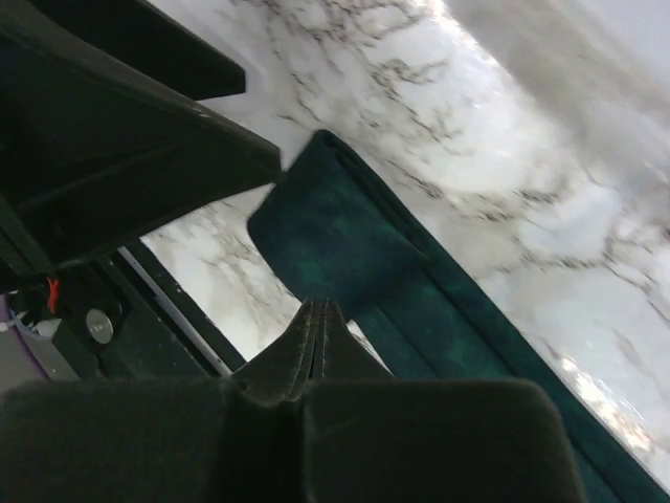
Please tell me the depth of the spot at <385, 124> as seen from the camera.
Approximately 206 millimetres
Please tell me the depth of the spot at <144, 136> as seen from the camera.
Approximately 120 millimetres
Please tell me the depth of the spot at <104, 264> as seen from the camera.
Approximately 320 millimetres
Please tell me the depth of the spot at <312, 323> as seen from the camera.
Approximately 115 millimetres
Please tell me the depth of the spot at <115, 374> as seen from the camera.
Approximately 346 millimetres
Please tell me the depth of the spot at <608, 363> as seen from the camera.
Approximately 190 millimetres
